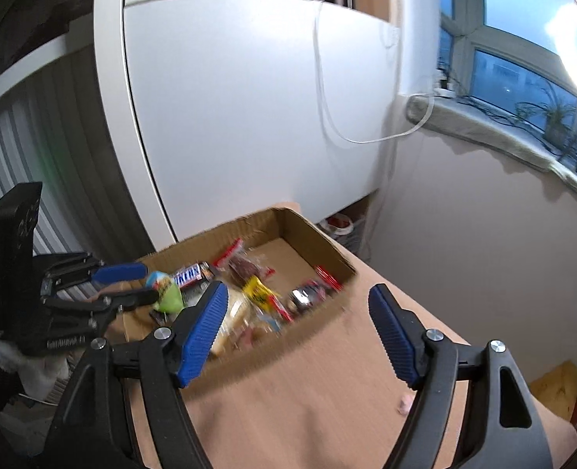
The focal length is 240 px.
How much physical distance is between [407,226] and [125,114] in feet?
2.58

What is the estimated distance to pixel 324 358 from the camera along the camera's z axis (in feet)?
0.80

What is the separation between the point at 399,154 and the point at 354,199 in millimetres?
197

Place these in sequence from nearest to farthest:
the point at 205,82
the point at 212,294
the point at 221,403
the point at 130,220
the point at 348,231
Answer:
the point at 212,294 < the point at 221,403 < the point at 205,82 < the point at 130,220 < the point at 348,231

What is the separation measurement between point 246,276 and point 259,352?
106 mm

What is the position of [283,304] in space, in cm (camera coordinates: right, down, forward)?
(-0.7, 8.9, 29.3)

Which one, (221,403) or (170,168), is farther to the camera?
(170,168)

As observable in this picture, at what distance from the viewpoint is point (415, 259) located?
73.6 centimetres

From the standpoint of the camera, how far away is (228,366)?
0.20 meters

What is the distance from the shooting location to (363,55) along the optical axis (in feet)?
1.32

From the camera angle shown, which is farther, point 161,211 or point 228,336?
point 161,211

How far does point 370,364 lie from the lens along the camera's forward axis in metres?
0.23

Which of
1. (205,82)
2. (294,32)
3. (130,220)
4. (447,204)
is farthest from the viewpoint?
(447,204)

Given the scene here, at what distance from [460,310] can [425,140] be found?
569 millimetres

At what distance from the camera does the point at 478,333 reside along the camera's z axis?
0.58m

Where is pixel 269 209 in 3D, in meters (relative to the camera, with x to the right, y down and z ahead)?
(-0.029, -0.036, 0.351)

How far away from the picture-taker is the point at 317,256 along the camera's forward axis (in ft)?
1.05

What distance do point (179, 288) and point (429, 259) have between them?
731 millimetres

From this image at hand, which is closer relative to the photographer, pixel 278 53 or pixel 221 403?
pixel 221 403

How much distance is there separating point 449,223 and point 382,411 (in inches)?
22.79

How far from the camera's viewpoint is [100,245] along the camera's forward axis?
0.40m

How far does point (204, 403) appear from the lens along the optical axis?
200 millimetres

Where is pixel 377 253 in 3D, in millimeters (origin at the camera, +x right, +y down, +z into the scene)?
(346, 74, 884)
